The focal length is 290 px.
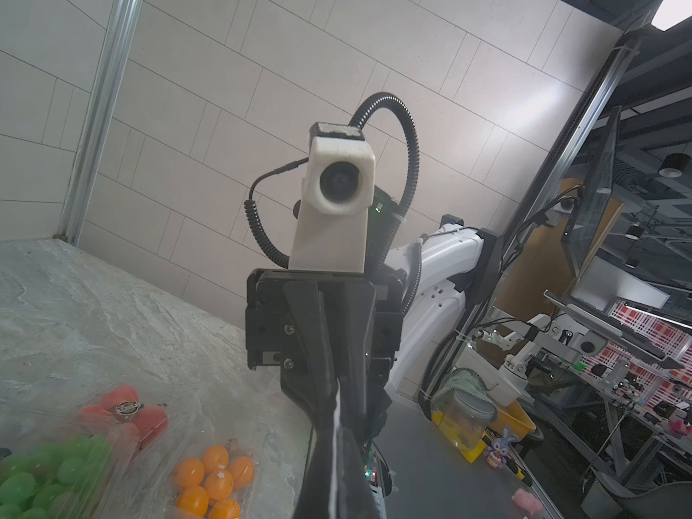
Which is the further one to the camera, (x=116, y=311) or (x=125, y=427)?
(x=116, y=311)

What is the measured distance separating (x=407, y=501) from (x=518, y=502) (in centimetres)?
28.1

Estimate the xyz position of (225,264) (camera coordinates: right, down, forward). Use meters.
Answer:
(-0.309, 0.014, 0.725)

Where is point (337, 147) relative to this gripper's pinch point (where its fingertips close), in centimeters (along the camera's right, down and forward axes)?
(-0.1, -10.9, 6.1)

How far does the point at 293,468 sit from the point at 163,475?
17.1 centimetres

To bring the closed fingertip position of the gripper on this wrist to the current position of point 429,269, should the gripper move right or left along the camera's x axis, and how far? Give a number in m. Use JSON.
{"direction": "right", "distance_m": 0.105}

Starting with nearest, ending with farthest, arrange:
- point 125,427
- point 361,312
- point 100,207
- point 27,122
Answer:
point 361,312 → point 125,427 → point 27,122 → point 100,207

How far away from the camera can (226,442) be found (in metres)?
0.390

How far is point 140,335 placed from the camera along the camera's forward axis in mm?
502

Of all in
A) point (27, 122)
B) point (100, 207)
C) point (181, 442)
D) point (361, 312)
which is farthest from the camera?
point (100, 207)

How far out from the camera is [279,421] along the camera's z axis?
0.477 meters

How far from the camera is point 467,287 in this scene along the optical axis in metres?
0.432

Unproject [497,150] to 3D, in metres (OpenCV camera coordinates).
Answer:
(0.334, -0.225, 0.668)

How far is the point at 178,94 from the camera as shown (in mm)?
657

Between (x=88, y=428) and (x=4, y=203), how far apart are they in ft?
1.882

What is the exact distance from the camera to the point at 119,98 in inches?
25.94

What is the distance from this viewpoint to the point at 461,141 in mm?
666

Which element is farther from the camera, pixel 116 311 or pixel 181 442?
pixel 116 311

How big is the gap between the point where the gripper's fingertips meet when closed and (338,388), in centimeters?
1.9

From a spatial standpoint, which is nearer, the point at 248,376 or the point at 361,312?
the point at 361,312

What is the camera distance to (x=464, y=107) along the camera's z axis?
0.654 m

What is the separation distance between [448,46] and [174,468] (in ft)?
2.712

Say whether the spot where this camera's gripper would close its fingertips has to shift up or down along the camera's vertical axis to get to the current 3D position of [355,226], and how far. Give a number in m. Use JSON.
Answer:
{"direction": "up", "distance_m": 0.072}

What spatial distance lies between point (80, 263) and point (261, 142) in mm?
467

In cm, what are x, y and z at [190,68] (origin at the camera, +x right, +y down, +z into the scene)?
(-34.6, -39.4, 64.8)

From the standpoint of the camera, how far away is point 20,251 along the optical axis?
0.548m

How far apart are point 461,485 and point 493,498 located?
0.247 feet
